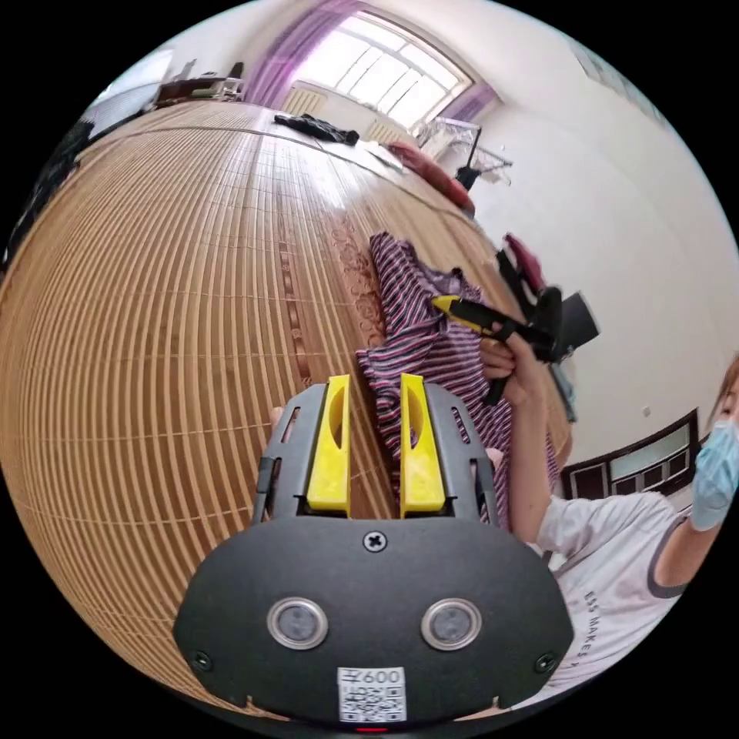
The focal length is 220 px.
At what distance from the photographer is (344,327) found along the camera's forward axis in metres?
0.28

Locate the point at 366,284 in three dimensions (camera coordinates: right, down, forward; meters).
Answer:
(-0.013, -0.148, 0.335)

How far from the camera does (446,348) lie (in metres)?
0.39

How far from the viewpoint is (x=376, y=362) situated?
0.892 feet

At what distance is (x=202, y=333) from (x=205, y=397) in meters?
0.07

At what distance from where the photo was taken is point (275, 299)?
232 millimetres

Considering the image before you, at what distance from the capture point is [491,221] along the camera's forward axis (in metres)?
2.93

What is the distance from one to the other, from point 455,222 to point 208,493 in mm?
1247

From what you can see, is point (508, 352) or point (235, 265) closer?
point (235, 265)

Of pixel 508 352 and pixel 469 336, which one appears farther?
pixel 469 336

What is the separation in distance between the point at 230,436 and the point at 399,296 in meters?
0.30

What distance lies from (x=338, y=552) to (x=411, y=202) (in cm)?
99.6

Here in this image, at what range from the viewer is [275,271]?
0.800 feet

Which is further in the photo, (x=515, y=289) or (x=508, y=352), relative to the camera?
(x=515, y=289)

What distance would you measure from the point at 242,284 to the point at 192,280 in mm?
60

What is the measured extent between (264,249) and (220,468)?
0.27 metres

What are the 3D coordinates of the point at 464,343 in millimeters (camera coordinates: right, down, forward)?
(193, -68, 437)

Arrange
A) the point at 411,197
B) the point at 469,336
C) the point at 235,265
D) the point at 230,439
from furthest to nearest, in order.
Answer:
the point at 411,197 → the point at 469,336 → the point at 235,265 → the point at 230,439

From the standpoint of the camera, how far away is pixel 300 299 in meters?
0.25

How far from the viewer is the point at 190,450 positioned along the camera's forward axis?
13.3 centimetres

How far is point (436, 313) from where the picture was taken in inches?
14.66

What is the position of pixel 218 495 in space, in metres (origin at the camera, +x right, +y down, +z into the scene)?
(-0.128, 0.098, 0.133)

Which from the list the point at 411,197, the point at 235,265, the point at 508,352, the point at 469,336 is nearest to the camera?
the point at 235,265
